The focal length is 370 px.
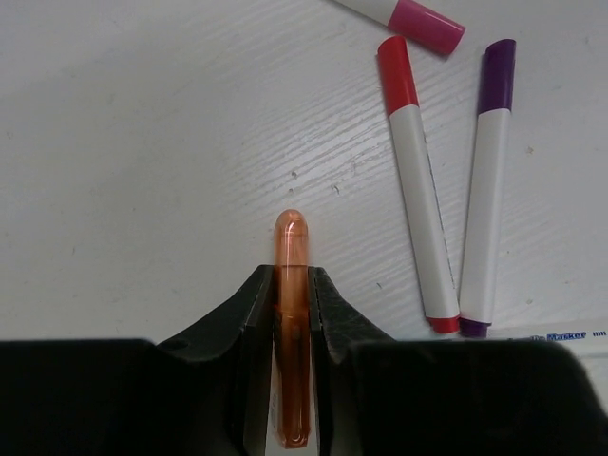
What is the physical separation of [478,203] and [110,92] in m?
0.164

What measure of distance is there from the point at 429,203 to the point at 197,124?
10.4 centimetres

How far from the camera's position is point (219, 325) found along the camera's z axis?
0.086 meters

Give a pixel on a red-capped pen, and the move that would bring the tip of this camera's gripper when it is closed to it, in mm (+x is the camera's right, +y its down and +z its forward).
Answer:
[415, 180], offset (51, -38, 5)

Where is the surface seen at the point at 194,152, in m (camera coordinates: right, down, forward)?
(-0.048, -0.035, 0.159)

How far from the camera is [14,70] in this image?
162mm

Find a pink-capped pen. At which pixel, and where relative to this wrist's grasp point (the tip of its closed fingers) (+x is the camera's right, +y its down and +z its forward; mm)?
[414, 18], offset (51, -106, 4)

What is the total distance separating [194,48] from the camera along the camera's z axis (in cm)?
16.1

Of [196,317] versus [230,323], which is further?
[196,317]

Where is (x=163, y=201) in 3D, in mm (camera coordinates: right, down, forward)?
(-61, -13, 158)

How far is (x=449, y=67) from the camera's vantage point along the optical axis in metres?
0.160

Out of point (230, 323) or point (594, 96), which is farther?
point (594, 96)

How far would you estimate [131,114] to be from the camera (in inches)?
6.30

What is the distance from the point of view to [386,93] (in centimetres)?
15.8

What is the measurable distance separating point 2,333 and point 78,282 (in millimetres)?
38

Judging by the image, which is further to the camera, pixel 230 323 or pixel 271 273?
pixel 271 273

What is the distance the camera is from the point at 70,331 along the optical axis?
6.10 inches

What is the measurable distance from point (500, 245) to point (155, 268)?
0.146 meters

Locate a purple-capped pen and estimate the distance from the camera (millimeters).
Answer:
(484,180), 154 millimeters

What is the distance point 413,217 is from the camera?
154mm
